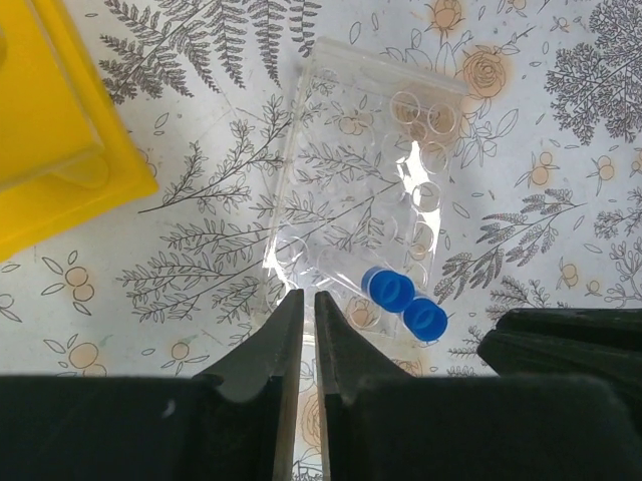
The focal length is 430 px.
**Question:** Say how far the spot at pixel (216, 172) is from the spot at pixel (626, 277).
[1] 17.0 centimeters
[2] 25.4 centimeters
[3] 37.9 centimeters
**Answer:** 2

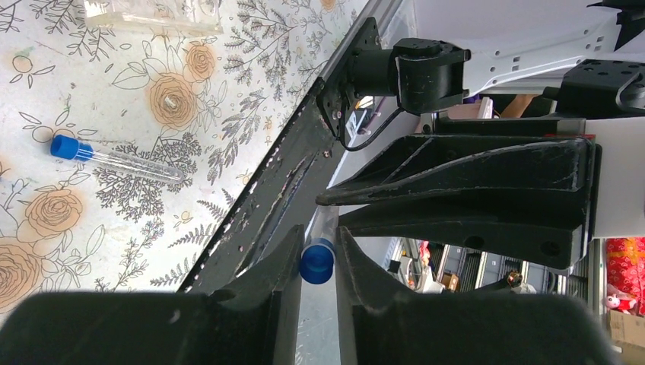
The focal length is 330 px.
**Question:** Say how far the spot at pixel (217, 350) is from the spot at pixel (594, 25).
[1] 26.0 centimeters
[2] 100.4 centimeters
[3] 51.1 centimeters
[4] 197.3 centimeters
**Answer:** 3

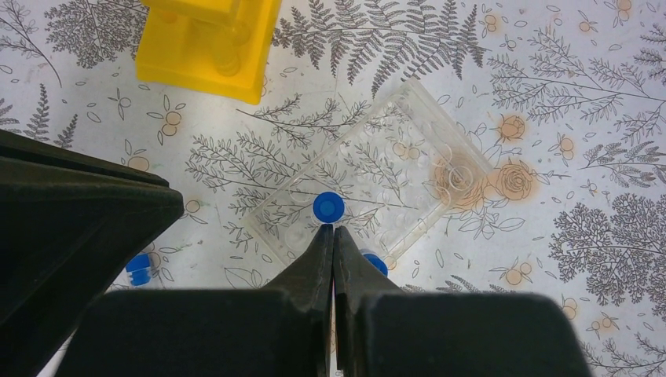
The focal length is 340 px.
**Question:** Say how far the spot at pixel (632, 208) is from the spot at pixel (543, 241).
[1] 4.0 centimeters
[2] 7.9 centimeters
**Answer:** 2

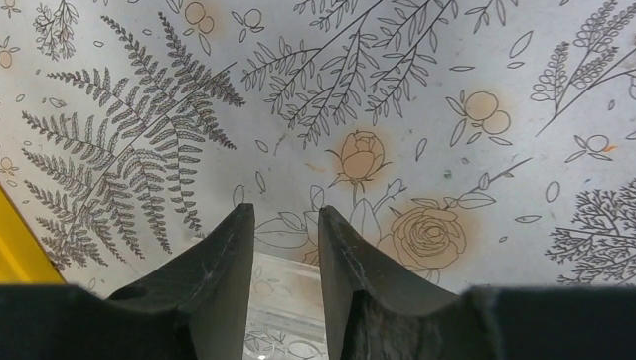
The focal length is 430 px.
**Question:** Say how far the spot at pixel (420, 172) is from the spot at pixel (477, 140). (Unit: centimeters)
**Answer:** 2.2 centimeters

